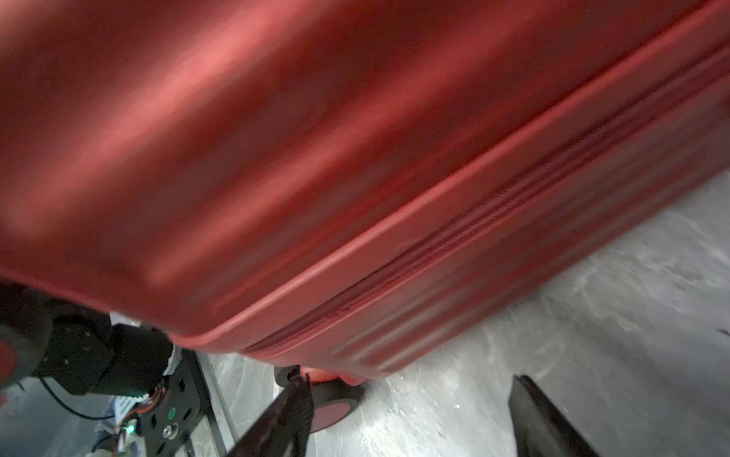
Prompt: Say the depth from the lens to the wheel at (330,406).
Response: About 22 centimetres.

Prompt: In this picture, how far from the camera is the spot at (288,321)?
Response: About 12 centimetres.

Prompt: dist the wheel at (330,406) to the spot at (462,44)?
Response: About 23 centimetres.

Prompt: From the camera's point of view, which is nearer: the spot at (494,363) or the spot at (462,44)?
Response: The spot at (462,44).

